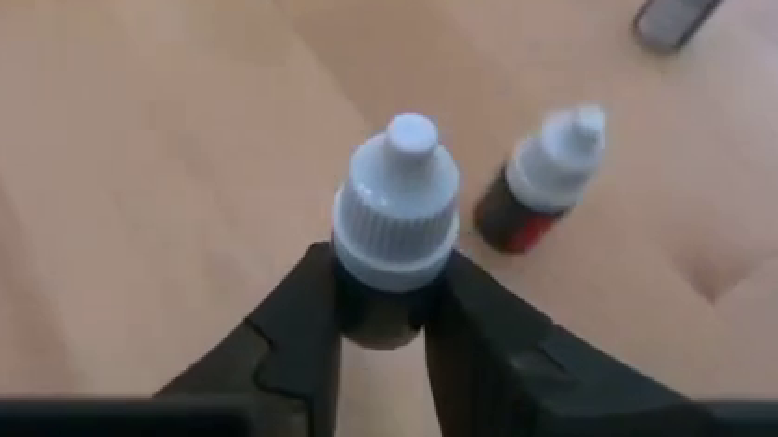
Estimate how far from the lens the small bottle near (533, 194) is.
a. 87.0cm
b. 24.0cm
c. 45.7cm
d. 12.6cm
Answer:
d
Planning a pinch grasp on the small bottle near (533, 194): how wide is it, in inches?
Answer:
0.6in
